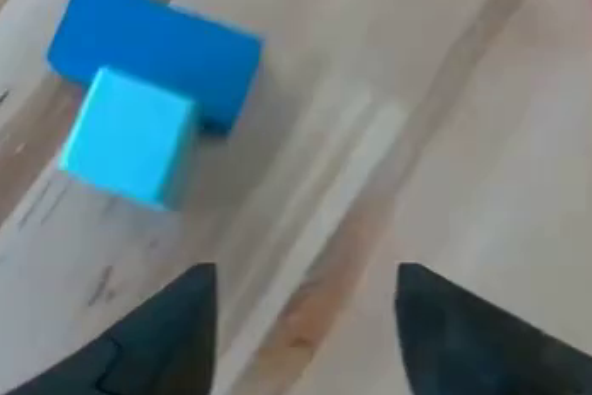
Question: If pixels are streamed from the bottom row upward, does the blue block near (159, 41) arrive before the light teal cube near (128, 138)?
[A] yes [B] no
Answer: [B] no

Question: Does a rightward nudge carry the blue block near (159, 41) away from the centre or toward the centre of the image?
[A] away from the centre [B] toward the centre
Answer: [B] toward the centre

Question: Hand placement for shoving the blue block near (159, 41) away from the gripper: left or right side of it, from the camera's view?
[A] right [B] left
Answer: [A] right

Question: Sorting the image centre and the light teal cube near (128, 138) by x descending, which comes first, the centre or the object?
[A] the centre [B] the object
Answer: [A] the centre

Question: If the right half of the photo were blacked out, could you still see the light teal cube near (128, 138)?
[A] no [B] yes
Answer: [B] yes

